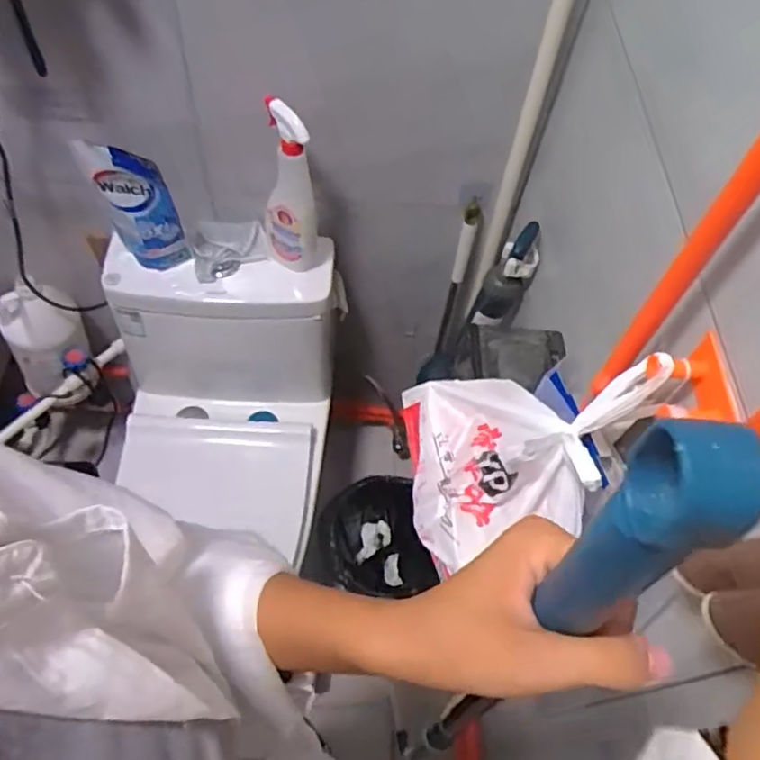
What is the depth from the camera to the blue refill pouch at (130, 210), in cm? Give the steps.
Edge pixels: (100, 145), (168, 269)
Actual size parallel to the image plane ≈ 22.1 cm
Apparent size = √((168 − 100)² + (269 − 145)²) = 141 px
Focal length ≈ 630 px
Distance from the camera = focal length × actual size / apparent size = 630 × 22.1 / 141 = 98.7 cm
